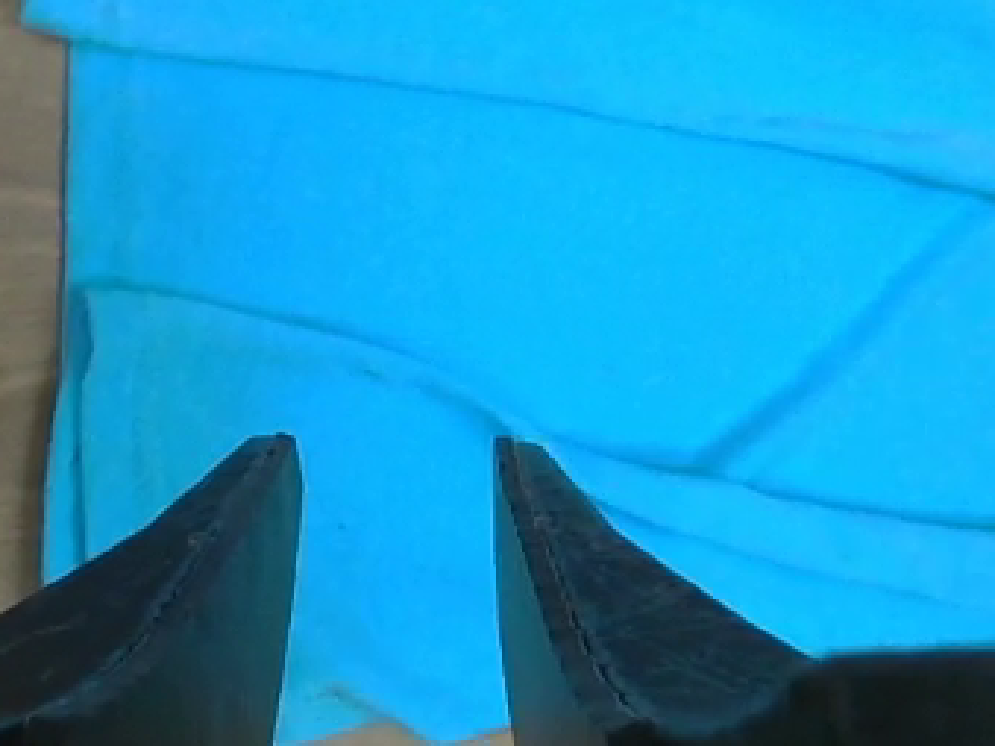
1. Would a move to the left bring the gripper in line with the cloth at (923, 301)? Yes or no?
No
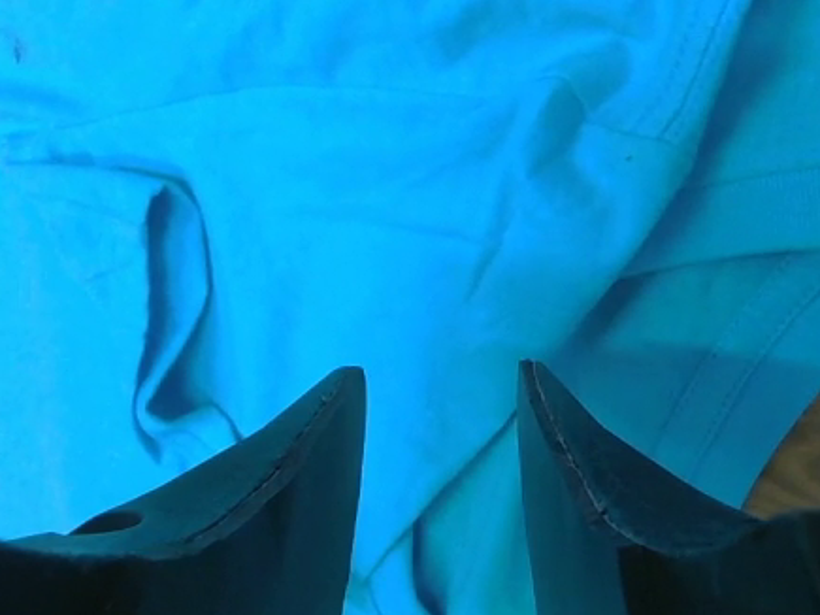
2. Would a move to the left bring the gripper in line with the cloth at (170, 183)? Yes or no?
Yes
